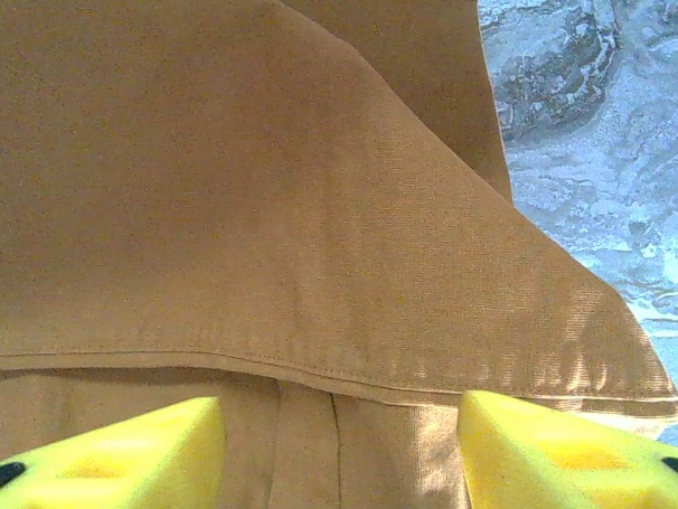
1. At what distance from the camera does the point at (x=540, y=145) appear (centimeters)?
It's roughly 23.5 cm from the lens.
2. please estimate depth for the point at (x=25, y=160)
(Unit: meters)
That's 0.213 m.
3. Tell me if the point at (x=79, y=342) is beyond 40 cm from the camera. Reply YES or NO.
NO
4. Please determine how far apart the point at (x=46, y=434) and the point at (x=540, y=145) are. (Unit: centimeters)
Around 28.4 cm, point to point.
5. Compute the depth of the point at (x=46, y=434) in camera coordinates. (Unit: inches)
Approximately 7.8 in.
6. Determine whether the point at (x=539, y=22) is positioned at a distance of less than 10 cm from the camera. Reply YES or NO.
NO
